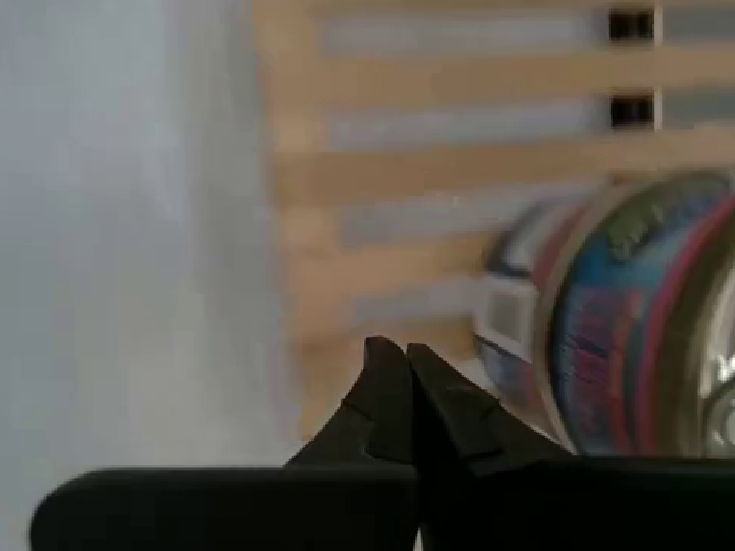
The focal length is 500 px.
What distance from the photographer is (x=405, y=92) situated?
0.157 meters

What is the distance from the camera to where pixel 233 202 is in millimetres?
306

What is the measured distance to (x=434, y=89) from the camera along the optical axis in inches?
6.18

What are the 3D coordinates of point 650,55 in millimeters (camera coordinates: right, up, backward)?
(98, 76, -169)

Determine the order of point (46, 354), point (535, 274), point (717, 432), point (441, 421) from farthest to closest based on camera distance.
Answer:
1. point (46, 354)
2. point (535, 274)
3. point (717, 432)
4. point (441, 421)

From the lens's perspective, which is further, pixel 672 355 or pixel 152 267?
pixel 152 267

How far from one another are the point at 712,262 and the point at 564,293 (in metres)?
0.032

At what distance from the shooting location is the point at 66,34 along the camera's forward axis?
0.275 metres

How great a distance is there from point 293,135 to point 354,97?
0.024 meters

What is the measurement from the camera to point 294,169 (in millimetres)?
150

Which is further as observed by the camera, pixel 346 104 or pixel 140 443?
pixel 140 443

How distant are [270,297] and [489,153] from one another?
199 millimetres

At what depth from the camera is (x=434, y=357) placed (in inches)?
3.75

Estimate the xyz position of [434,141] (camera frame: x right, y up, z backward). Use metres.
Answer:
(0.021, 0.043, -0.155)

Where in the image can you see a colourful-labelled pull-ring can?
(657, 337)

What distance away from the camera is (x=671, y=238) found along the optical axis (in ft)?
0.362

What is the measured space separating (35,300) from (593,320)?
299mm

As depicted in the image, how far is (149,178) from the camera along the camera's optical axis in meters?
0.293
